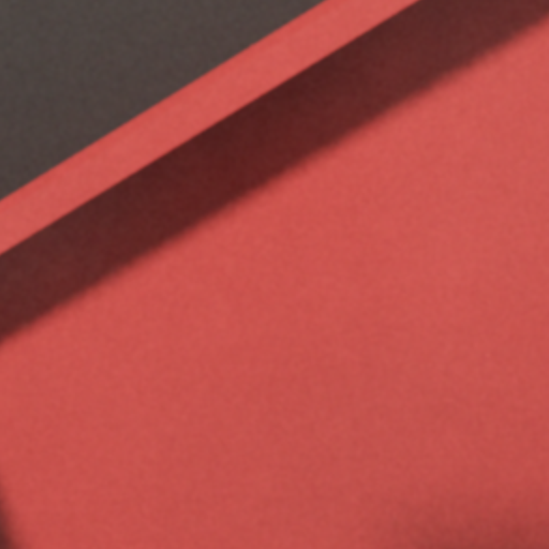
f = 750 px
farthest of point [242, 540] and point [420, 14] ... point [242, 540]
range to the tray located at [364, 358] ... 117 millimeters
point [518, 246] depth ... 111 millimeters
depth at point [214, 34] ... 101 millimeters
point [544, 8] z-depth ... 98 millimeters
camera range to point [152, 326] ... 114 millimeters
distance between the tray located at [364, 358] and point [152, 326] ... 33 millimeters
